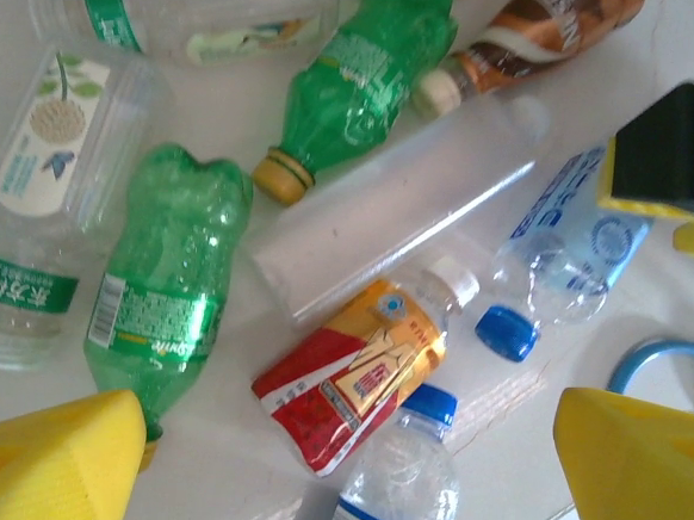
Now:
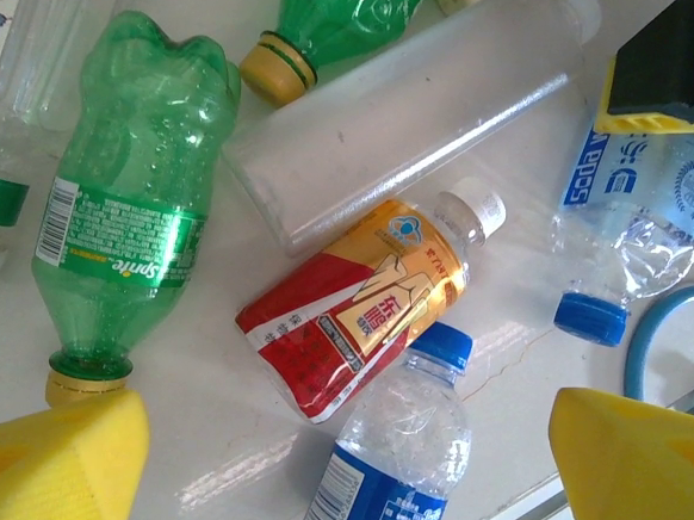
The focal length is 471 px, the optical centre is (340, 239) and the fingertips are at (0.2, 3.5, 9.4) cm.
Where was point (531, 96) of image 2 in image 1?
[492, 189]
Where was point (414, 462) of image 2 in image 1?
[407, 511]
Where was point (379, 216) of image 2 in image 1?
[370, 295]
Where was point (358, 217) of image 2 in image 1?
[353, 295]
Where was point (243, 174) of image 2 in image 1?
[257, 264]
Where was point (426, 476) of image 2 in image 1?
out of view
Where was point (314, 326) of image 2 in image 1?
[317, 391]
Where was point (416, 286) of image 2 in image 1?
[403, 354]
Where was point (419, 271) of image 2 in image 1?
[404, 341]
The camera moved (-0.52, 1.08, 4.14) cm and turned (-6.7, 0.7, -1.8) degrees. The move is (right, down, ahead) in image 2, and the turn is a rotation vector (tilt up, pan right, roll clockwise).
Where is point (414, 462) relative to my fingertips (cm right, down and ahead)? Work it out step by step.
Same point in image 1: (407, 511)
Lens distortion: small
Without the rotation = (407, 511) rotated by (6.7, -0.7, 1.8) degrees = (390, 443)
Shift in x = 390 - 414 = -24 px
Pixels from centre = 390 - 340 = 50 px
Depth = (focal length × move right - pixels from centre × move ahead) / shift = (471 × (-0.52) - 50 × 4.14) / (-24) = (-244.92 - 207) / (-24) = -451.92 / (-24) = 18.8 cm
Right of the camera = (x - centre x) × depth / focal length = (414 - 340) × 18.8 / 471 = 3.0 cm
Down from the camera = (y - centre y) × depth / focal length = (462 - 239) × 18.8 / 471 = 8.9 cm
From the fingertips = (right, down, depth) - fingertips = (3.0, 8.9, 18.8) - (0.2, 3.5, 9.4) = (2.8, 5.4, 9.4) cm
Would closing now pinch that exact spot? no
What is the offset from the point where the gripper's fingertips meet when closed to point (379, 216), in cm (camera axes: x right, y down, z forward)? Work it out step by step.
Same point in image 1: (370, 295)
Lens distortion: small
Without the rotation = (370, 295) rotated by (6.7, -0.7, 1.8) degrees = (363, 240)
Shift in y = 240 - 216 = 24 px
Pixels from centre = 240 - 239 = 1 px
Depth = (focal length × move down - pixels from centre × move ahead) / shift = (471 × 1.08 - 1 × 4.14) / 24 = (508.68 - 4.14) / 24 = 504.54 / 24 = 21.0 cm
Right of the camera = (x - centre x) × depth / focal length = (379 - 340) × 21.0 / 471 = 1.7 cm
Down from the camera = (y - centre y) × depth / focal length = (216 - 239) × 21.0 / 471 = -1.0 cm
From the fingertips = (right, down, depth) - fingertips = (1.7, -1.0, 21.0) - (0.2, 3.5, 9.4) = (1.5, -4.5, 11.6) cm
Would closing now pinch that exact spot? no
